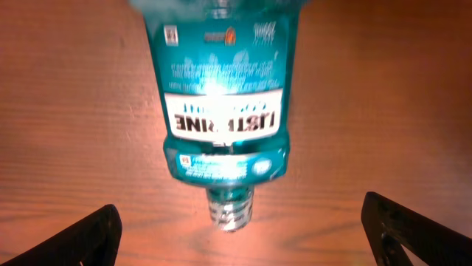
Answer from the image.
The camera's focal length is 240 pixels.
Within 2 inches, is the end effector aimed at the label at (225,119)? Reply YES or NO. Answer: YES
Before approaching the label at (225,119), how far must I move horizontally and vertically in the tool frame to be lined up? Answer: left 0.2 inches; up 1.2 inches
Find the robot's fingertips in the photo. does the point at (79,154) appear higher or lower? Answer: higher
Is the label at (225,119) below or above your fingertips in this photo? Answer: above
